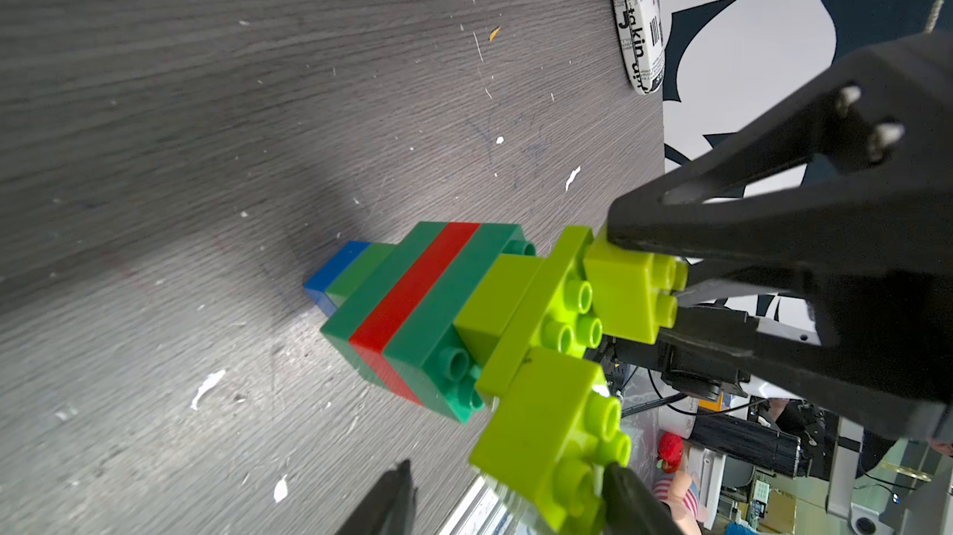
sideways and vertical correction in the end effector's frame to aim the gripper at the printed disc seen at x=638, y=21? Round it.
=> Go 5 inches to the right and 5 inches up.
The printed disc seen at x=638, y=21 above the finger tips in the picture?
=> Yes.
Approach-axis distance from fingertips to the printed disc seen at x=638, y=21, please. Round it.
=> 15 inches from the fingertips.
